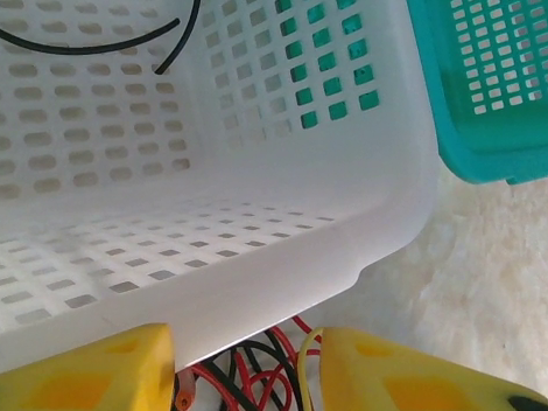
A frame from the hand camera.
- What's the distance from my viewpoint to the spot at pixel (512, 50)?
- It's about 0.375 metres away.
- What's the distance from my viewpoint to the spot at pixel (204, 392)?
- It's about 0.219 metres away.
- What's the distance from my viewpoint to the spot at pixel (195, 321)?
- It's about 0.103 metres away.
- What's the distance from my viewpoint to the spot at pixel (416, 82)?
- It's about 0.175 metres away.
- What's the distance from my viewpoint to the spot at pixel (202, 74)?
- It's about 0.221 metres away.
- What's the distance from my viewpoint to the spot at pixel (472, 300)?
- It's about 0.386 metres away.
